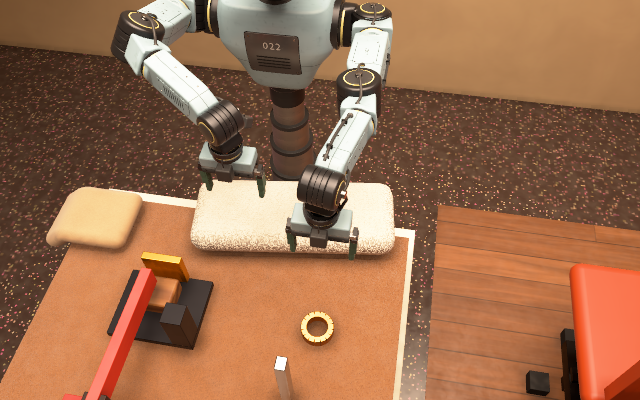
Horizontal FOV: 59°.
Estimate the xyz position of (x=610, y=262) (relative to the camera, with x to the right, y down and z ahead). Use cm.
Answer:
(123.3, 26.5, 238.7)

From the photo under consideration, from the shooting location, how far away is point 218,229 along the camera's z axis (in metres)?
1.482

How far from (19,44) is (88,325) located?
253.3 cm

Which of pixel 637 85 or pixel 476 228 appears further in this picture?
pixel 637 85

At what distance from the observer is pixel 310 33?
137.3cm

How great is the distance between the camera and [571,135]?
9.261 feet

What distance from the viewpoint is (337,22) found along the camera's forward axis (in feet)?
4.504

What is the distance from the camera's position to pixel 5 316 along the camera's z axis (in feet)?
7.553

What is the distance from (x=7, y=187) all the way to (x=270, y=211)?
71.18 inches

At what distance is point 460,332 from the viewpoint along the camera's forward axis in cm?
221.7

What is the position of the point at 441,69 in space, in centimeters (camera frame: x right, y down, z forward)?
(62.5, -67.2, 289.6)

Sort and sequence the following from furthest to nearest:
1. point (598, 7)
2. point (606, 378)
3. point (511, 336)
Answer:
point (598, 7) > point (511, 336) > point (606, 378)

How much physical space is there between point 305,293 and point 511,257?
1.284m

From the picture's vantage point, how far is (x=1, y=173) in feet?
9.011

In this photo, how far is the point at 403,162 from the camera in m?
2.740

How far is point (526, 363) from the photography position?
2.140 m

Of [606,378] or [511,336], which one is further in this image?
[511,336]

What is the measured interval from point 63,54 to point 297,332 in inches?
103.51

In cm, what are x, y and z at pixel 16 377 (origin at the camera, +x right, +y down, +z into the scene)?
(-72.3, 42.3, 134.1)

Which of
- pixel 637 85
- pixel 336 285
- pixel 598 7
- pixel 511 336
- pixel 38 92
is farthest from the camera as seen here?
pixel 38 92

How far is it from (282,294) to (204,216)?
0.972ft

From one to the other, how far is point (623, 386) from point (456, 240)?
109.1 cm

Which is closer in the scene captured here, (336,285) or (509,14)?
(336,285)
